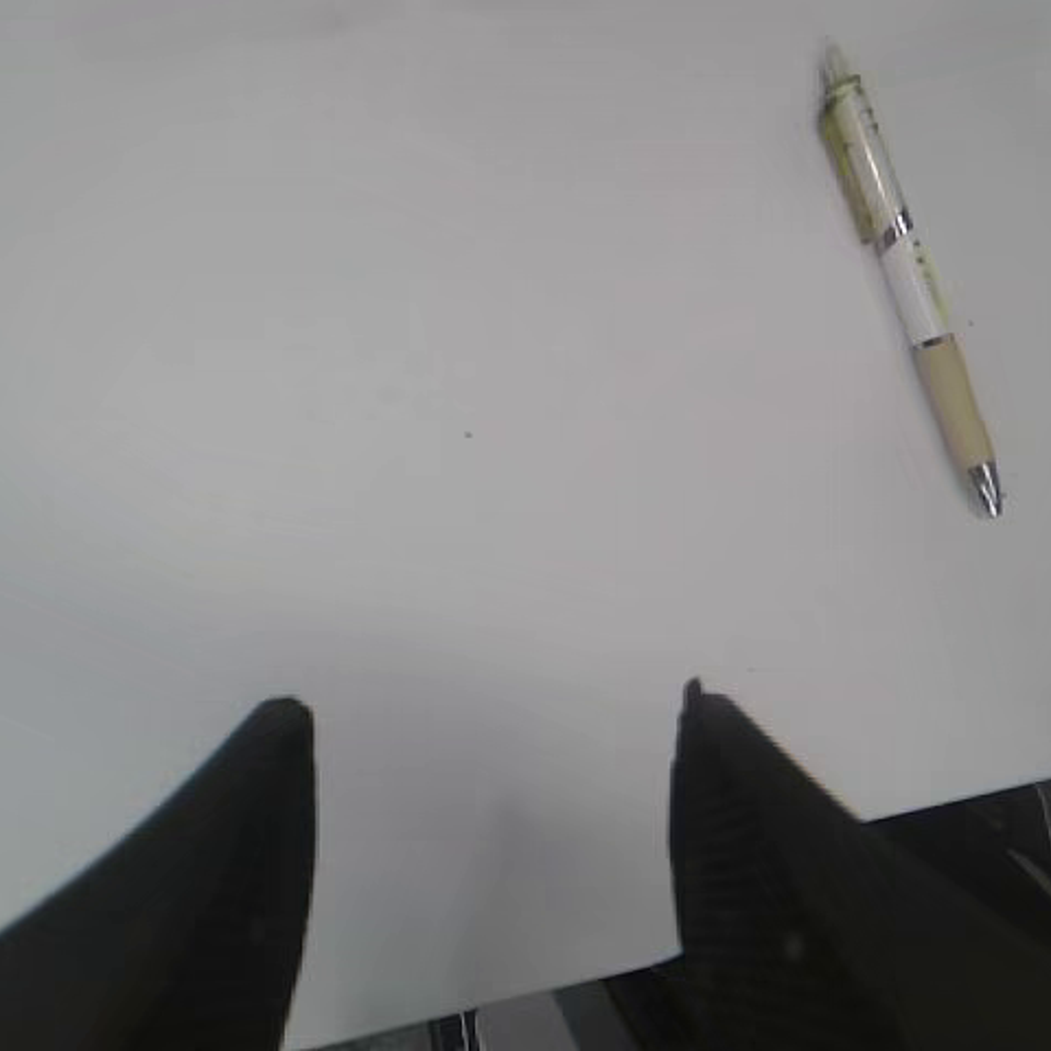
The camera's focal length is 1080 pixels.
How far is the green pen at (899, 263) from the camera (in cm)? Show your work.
Physical size ≈ 14.8 cm
Endpoints: (823, 61), (995, 518)
Size in the image = √((995 - 823)² + (518 - 61)²) = 488 px
Depth = focal length · physical size / size in the image = 1080 · 14.8 / 488 = 32.8 cm
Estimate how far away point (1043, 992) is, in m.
0.067
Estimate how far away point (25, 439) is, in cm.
30.2
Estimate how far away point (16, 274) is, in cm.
30.6
